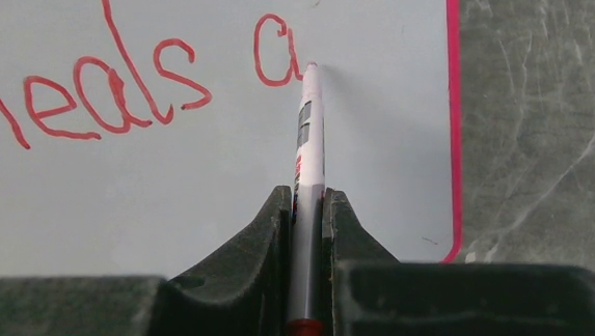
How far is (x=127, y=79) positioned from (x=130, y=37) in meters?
0.019

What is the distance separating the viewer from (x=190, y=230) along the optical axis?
0.840 ft

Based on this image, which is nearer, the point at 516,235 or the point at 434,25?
the point at 434,25

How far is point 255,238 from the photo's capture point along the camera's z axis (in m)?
0.106

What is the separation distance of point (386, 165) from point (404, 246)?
72 mm

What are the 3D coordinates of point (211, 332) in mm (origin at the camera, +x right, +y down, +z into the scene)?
(-9, 17, 48)

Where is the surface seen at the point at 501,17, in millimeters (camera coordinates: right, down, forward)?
(197, -146, 413)

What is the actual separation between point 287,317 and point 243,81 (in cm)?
12.8

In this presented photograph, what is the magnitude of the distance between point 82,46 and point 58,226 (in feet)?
0.334

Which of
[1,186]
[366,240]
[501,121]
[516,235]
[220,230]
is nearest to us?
[366,240]

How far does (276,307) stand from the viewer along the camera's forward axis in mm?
98

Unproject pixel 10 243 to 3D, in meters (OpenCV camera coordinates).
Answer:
(-0.147, 0.038, 0.244)

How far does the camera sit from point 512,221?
362mm

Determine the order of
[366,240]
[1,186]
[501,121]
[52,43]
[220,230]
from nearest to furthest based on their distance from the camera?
[366,240] < [52,43] < [1,186] < [220,230] < [501,121]

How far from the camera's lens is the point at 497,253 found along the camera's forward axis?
35.6 cm

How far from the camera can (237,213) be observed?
0.830 ft

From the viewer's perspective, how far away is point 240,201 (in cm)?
24.9

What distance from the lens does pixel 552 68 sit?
0.398 meters

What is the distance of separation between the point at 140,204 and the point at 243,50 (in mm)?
101

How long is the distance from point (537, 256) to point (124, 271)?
0.305m

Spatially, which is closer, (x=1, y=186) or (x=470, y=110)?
(x=1, y=186)

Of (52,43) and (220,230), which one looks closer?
(52,43)

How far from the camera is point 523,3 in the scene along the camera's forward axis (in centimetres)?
41.7
